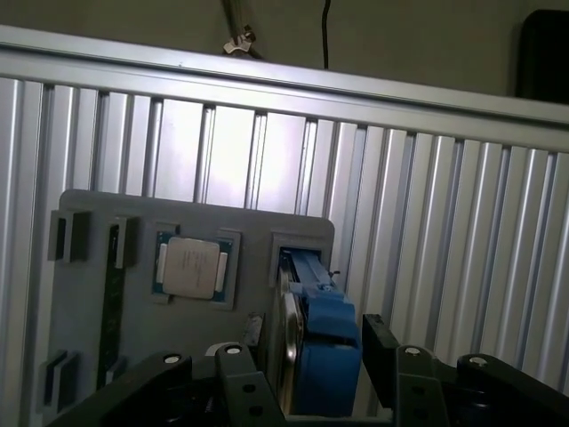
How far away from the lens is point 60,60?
25.7cm

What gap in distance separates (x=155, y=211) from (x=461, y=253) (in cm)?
24.4

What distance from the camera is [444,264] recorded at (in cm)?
28.5

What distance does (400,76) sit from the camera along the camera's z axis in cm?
108.2

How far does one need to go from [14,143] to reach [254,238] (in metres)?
0.193

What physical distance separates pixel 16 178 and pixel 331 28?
1.027 m

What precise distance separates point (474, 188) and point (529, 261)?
7.9 centimetres

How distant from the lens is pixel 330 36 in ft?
3.482

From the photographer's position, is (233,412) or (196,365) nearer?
(233,412)

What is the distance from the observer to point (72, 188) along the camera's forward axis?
10.42 inches

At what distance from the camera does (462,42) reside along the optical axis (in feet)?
3.585

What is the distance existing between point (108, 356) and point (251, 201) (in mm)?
153

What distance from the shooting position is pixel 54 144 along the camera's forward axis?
26.1 cm

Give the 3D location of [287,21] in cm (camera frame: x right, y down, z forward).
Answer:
(0.7, -58.4, 104.0)

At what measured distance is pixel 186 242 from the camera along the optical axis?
25.1 cm

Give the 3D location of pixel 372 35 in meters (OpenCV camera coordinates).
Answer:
(0.269, -0.561, 1.072)

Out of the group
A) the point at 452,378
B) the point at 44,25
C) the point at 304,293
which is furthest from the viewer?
the point at 44,25

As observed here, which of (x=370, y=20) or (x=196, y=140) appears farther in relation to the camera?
(x=370, y=20)

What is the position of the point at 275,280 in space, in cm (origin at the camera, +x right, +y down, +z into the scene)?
(-0.8, 4.7, 26.2)

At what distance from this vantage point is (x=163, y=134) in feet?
0.866

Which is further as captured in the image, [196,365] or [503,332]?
[503,332]

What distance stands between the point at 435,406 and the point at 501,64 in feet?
4.340

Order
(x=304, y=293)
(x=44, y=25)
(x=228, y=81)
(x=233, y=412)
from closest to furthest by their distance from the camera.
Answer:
(x=233, y=412) → (x=304, y=293) → (x=228, y=81) → (x=44, y=25)
